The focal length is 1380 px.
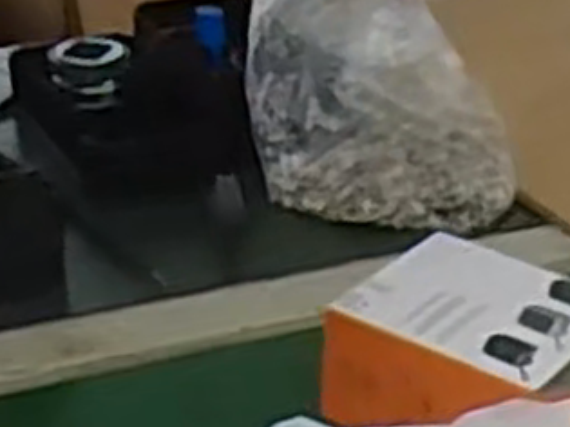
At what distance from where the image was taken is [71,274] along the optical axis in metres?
0.772

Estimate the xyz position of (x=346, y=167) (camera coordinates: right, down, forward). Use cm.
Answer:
(3.8, -2.8, 85.0)

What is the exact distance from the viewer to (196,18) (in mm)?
959

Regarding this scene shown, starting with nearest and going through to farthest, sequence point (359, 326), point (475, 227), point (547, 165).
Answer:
point (359, 326), point (475, 227), point (547, 165)

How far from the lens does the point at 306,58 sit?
868mm

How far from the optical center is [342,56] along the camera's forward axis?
85.9 cm

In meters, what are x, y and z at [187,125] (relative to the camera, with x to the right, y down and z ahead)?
(-0.060, -0.054, 0.866)

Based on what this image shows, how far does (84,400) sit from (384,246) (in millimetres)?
202

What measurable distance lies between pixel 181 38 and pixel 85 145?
127 mm

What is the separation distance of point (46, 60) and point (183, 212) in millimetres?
196

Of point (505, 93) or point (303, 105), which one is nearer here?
point (303, 105)

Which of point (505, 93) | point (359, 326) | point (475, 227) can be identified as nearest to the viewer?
point (359, 326)

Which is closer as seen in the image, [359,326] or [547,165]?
[359,326]

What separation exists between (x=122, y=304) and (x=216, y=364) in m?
0.095

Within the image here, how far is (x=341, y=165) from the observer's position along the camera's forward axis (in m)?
0.854

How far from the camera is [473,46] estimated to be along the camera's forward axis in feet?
3.853

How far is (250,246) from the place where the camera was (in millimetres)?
833

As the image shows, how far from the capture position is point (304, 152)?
2.818ft

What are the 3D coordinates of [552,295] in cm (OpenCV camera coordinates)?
(12.7, 3.9, 64.5)

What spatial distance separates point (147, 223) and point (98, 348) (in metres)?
0.141

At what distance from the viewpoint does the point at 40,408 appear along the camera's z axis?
2.679 feet

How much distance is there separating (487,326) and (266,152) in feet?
0.897
